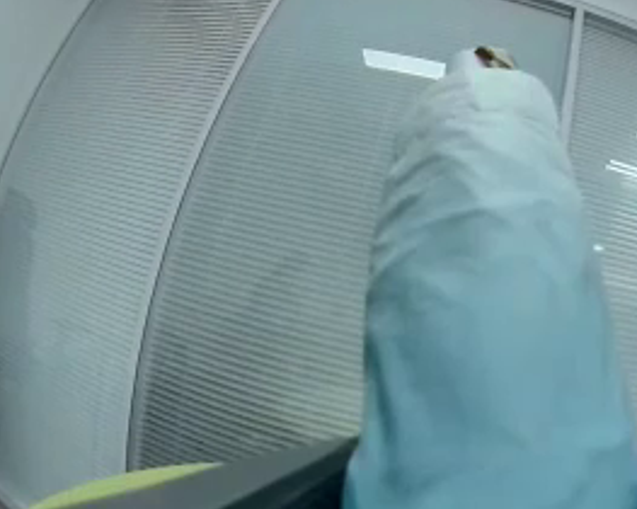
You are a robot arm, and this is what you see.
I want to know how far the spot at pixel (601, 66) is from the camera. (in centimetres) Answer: 90.1 cm
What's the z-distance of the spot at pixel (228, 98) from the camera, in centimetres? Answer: 121.8 cm
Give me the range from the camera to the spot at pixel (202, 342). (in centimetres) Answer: 106.4 cm
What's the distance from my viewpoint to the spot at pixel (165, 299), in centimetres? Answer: 112.4 cm
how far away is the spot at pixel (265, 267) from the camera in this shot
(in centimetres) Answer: 105.5 cm
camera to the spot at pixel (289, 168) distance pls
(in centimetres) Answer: 110.1 cm
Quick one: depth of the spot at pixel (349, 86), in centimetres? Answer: 111.3 cm
